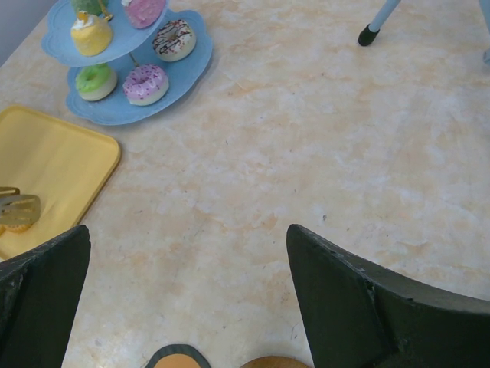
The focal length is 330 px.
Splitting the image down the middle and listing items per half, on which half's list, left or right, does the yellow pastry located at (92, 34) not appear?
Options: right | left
right
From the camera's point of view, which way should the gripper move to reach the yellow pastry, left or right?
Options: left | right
left
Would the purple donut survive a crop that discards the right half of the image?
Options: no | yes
yes
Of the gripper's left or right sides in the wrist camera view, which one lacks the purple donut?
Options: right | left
right
